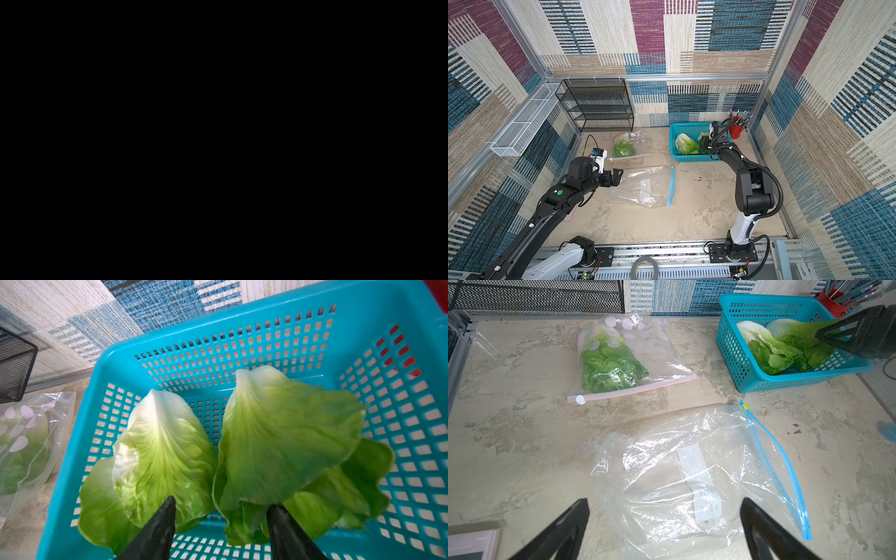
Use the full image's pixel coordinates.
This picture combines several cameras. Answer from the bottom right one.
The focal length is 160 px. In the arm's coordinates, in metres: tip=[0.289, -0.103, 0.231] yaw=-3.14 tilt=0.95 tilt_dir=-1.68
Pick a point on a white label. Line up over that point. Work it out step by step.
White label: at (699, 481)
Going straight down, the gripper lands at: (646, 502)
Error right in the picture ≈ 0.105 m
Error up in the picture ≈ 0.035 m
Picture right, in the arm's axes = (cos(yaw), sin(yaw)) = (cos(-3.14), sin(-3.14)) = (-1.000, -0.002)
Picture up, in the arm's axes = (-sin(yaw), cos(yaw)) = (0.002, -1.000)
Move = error right × picture right + error up × picture up = 0.105 × (-1.000, -0.002) + 0.035 × (0.002, -1.000) = (-0.105, -0.035) m
Goal = tip + move = (0.289, -0.103) + (-0.105, -0.035) = (0.184, -0.138) m
Distance to move = √((-0.105)² + (-0.035)²) = 0.111 m
Lined up before the move (within 0.02 m)? 0.111 ≥ 0.02, so no
